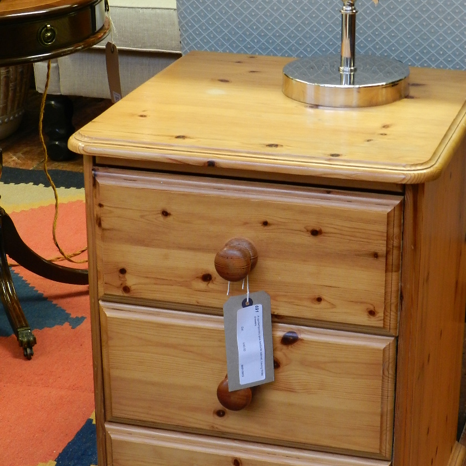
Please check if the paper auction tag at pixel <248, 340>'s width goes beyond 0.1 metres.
No.

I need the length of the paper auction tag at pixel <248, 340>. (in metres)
0.112 metres.

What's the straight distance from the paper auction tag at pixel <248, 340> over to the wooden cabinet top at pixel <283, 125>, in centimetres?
26.4 centimetres.

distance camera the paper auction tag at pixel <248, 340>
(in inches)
65.2 inches.

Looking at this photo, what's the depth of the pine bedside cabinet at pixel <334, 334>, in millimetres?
1641 millimetres.

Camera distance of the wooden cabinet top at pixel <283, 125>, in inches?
65.6 inches.

